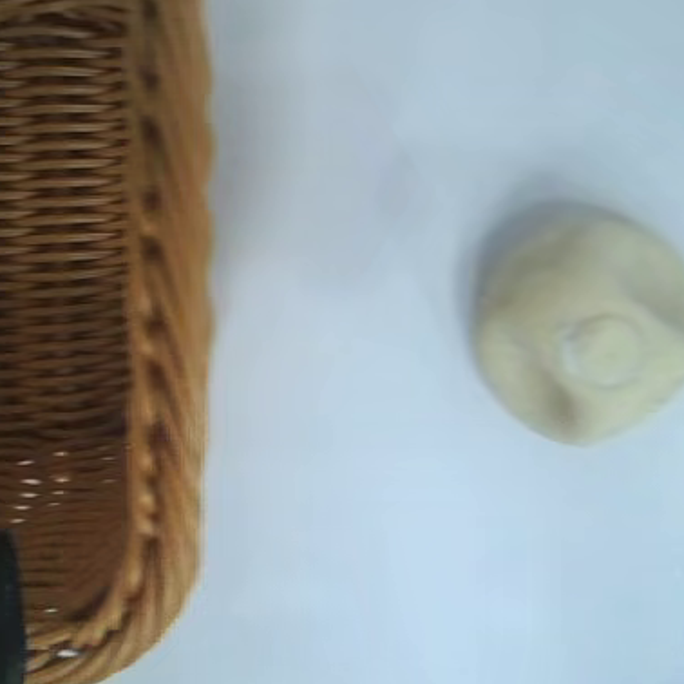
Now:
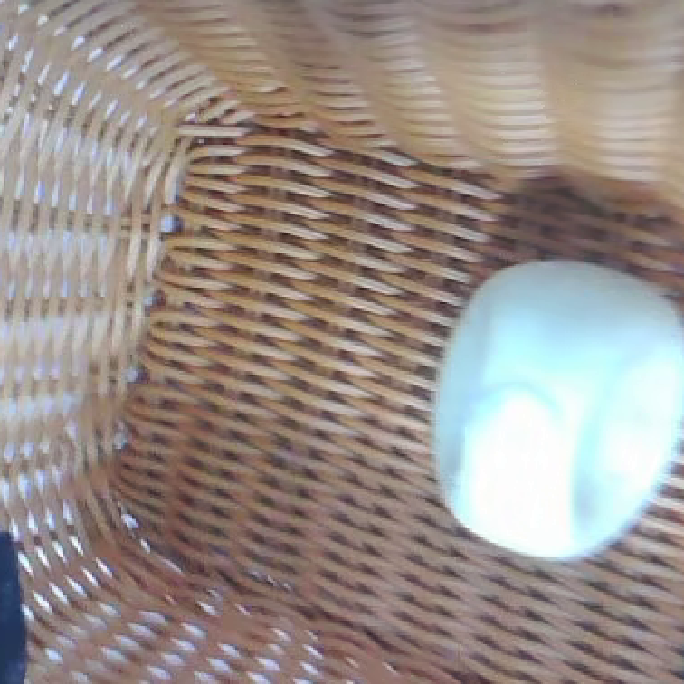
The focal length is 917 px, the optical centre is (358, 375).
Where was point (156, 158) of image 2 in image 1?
out of view
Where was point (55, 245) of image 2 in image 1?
out of view
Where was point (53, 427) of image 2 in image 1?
out of view
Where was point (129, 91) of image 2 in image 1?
out of view
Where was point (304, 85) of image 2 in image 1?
out of view
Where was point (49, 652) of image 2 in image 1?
out of view
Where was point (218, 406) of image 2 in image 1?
out of view
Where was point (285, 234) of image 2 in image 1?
out of view
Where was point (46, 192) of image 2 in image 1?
out of view
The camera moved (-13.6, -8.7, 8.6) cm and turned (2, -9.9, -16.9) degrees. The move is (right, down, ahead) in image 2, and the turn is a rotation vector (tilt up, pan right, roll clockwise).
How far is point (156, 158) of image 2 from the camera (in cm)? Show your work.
In image 1: out of view, so can't triangulate
Estimated depth: about 23.8 cm
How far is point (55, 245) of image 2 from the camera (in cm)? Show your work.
In image 1: out of view, so can't triangulate
Estimated depth: about 22.5 cm
